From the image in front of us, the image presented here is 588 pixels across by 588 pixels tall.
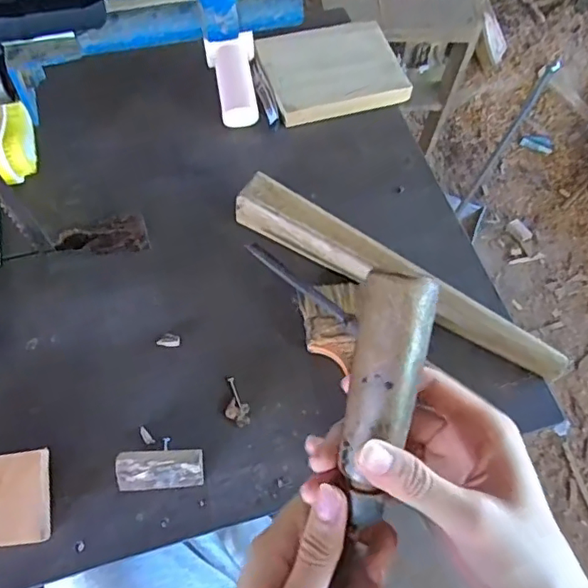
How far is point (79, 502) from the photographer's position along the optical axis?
46.7 cm

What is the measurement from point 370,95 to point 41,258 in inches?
17.42

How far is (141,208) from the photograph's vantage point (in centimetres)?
62.2

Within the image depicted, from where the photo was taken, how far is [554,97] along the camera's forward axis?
184.8 cm

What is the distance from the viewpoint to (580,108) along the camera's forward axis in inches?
72.33

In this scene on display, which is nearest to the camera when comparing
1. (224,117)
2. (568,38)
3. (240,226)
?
(240,226)

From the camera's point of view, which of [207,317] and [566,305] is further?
[566,305]

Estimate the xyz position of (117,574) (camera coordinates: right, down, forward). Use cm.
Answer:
(-15.0, 23.9, 46.7)

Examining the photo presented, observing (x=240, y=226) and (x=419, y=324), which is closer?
(x=419, y=324)

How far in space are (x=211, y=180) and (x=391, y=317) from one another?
1.464 ft

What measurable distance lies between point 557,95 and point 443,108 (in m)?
0.671

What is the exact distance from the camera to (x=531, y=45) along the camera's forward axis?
6.220ft

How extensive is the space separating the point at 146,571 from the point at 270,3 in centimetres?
48.4

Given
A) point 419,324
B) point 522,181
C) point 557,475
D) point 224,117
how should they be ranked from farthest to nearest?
point 522,181 > point 557,475 > point 224,117 > point 419,324

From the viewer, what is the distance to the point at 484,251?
1.563m

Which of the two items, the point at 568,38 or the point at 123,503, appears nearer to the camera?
the point at 123,503

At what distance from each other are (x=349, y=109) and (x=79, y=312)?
0.411 m

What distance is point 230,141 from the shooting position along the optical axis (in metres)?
0.672

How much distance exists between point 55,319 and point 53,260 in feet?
0.236

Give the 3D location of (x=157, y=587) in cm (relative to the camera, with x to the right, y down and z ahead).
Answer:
(-11.7, 25.2, 46.9)

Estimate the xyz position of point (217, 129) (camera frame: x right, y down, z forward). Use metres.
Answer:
(-0.095, -0.203, 0.677)

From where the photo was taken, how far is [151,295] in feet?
1.856

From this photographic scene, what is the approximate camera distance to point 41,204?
2.036 ft
